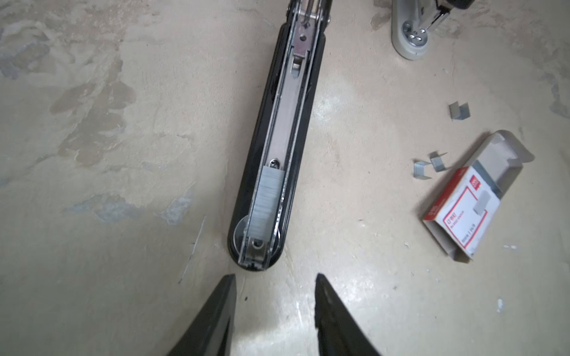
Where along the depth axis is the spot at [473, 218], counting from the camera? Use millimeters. 161
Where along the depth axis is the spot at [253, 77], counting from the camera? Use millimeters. 160
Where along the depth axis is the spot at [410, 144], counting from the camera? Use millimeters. 180
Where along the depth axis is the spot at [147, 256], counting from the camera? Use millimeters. 122
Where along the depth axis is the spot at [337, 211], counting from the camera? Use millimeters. 152
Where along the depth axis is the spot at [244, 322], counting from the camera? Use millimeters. 126
